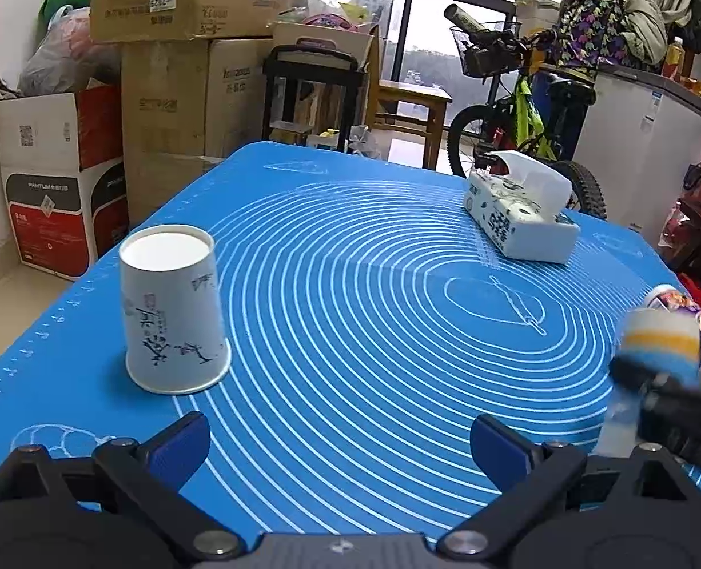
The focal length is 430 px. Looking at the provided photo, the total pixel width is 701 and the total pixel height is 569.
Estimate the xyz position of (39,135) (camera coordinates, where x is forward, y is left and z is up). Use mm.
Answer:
(765, 724, 368)

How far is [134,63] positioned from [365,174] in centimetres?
58.6

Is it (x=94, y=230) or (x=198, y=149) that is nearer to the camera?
(x=198, y=149)

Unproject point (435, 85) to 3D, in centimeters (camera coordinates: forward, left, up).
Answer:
(277.8, -60.8, 142.4)

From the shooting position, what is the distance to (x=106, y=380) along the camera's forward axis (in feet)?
0.717

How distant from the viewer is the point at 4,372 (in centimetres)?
20.2

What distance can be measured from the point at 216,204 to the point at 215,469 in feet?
1.017

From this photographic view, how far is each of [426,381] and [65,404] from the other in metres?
0.220

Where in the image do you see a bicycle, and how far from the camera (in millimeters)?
[525, 97], 1203 millimeters

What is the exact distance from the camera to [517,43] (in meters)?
1.199

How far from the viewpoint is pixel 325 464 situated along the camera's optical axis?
0.658 ft

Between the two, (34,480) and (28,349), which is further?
(28,349)

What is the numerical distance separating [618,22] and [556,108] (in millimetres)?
1085

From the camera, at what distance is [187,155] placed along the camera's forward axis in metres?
0.809

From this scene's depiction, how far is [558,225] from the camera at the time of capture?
40.8cm

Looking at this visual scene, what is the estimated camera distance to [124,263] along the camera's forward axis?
0.621 ft

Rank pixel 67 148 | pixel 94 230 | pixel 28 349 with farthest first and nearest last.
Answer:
pixel 94 230 > pixel 67 148 > pixel 28 349

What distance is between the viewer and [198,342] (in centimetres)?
21.4

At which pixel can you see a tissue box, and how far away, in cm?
[520,215], 40.6 cm
